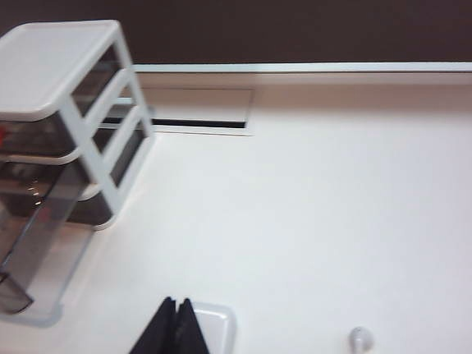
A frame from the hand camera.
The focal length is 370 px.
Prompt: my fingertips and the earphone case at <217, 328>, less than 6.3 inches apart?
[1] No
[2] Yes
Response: [1] No

